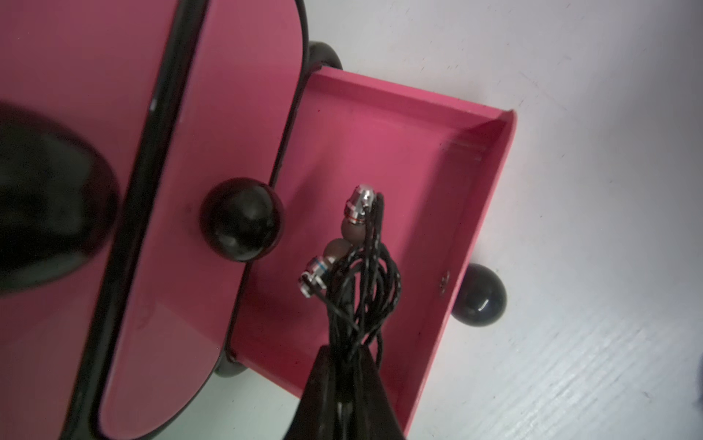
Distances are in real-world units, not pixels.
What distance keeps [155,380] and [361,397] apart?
0.080 meters

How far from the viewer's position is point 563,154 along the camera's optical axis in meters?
0.142

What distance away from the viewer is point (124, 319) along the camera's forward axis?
2.90 inches

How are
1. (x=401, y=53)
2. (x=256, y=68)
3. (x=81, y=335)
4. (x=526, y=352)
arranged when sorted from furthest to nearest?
(x=401, y=53) → (x=526, y=352) → (x=256, y=68) → (x=81, y=335)

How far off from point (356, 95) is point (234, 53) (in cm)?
8.4

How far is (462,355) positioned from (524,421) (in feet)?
0.143

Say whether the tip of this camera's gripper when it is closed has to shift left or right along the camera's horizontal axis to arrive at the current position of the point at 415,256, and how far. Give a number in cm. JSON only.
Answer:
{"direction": "right", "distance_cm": 4.2}

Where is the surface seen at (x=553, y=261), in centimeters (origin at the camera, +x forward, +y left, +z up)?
(14.1, -11.8, -2.4)

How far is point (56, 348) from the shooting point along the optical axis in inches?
2.44

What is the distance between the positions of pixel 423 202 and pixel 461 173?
27 mm

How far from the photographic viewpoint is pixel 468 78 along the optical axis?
6.33 inches

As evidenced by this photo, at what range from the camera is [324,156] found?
0.570 feet

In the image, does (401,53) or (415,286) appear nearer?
(415,286)

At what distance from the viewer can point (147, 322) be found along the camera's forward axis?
0.265 ft

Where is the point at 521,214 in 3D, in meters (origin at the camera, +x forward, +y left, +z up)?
(0.147, -0.104, 0.001)

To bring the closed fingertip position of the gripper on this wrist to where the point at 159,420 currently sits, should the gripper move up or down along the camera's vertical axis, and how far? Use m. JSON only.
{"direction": "down", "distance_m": 0.028}

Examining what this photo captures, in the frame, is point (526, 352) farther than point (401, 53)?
No

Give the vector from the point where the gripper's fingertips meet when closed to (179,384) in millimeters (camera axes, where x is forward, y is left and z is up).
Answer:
(9, 71, -16)

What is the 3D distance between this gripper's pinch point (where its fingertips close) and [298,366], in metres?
0.075

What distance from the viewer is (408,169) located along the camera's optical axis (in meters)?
0.157

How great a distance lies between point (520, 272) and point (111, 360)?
18.9cm

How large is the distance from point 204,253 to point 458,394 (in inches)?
6.44

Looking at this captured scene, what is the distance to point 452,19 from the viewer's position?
0.166m

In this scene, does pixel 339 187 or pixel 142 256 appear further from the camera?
pixel 339 187

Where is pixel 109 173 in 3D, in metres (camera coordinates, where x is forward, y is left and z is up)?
(0.062, 0.060, 0.010)

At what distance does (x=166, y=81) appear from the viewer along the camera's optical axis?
6.8 centimetres

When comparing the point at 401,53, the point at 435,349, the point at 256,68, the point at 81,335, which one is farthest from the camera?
the point at 401,53
